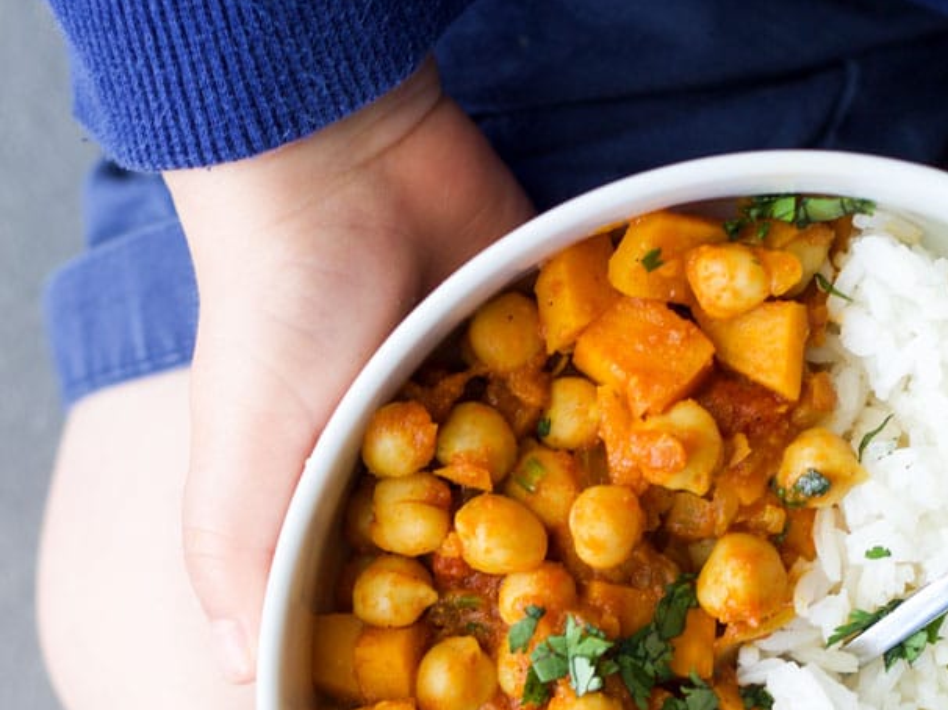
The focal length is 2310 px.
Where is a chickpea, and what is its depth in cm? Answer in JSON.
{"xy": [692, 443], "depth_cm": 33.7}
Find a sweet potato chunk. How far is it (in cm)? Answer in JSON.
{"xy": [645, 354], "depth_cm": 33.9}
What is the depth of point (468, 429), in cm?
34.2
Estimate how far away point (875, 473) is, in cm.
34.7
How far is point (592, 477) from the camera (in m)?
0.35
